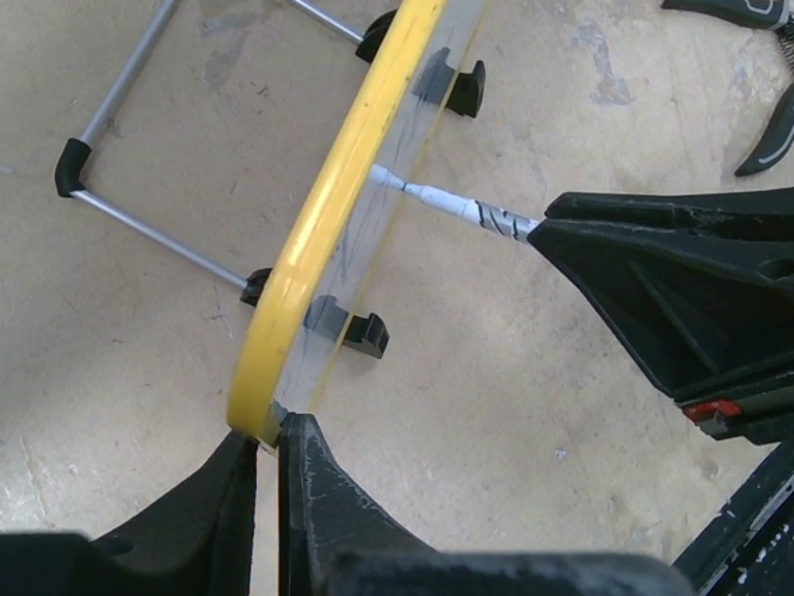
Question: Before grasping the marker seen at (488, 216), does the gripper need to go left?
Answer: Nope

Question: What is the depth value of the marker seen at (488, 216) (cm)?
Answer: 24.4

